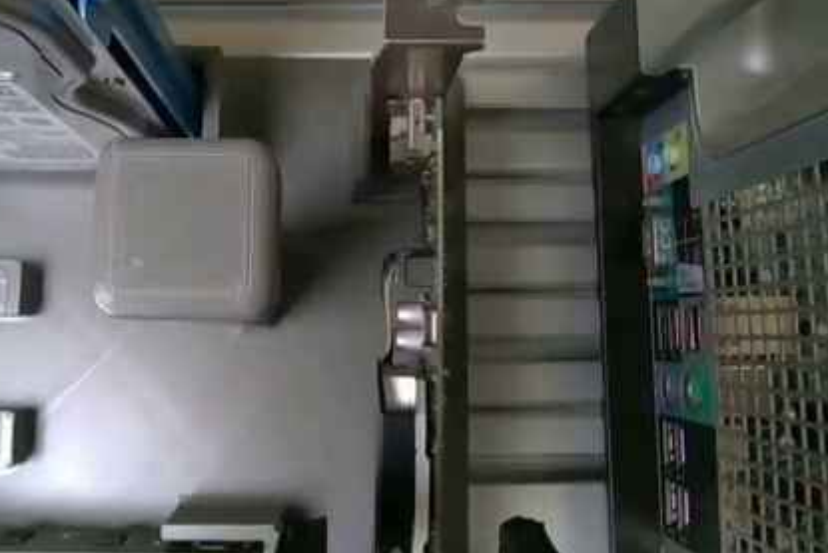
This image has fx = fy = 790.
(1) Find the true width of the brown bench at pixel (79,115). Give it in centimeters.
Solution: Brown bench not visible.
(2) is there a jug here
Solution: No.
